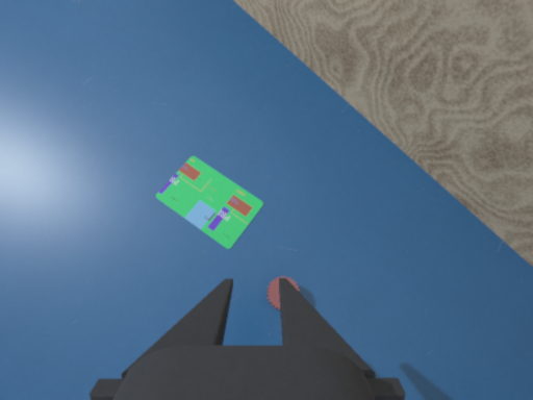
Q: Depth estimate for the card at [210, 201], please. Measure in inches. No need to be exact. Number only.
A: 10
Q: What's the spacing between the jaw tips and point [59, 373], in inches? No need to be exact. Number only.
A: 7
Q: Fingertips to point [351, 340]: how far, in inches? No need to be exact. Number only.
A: 5
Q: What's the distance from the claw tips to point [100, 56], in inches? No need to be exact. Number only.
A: 13
